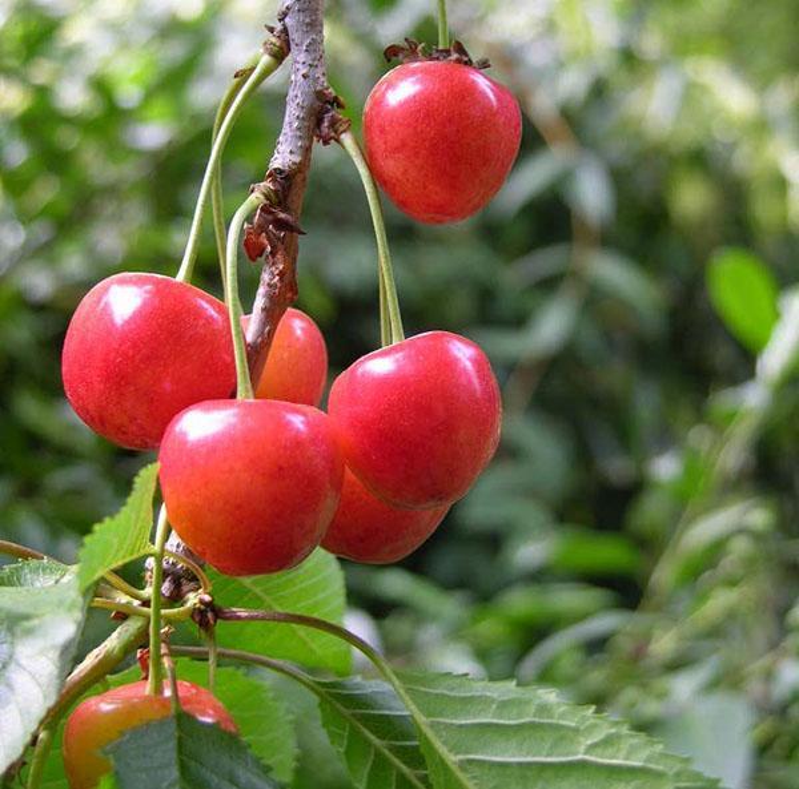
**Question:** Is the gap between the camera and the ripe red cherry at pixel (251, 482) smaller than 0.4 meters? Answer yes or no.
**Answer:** Yes.

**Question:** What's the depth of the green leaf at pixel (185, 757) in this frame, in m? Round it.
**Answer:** 0.23 meters.

